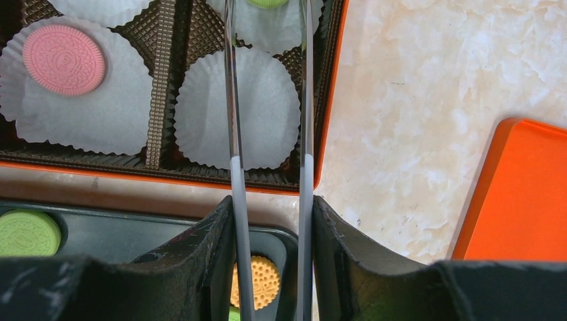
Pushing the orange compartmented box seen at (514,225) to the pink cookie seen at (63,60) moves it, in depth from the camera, closer
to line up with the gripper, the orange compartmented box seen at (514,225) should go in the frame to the left.
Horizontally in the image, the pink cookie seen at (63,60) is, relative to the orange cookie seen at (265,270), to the left.
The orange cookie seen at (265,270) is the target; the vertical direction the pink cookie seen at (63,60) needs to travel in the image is down.
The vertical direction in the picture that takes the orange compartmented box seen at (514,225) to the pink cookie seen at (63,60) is up.
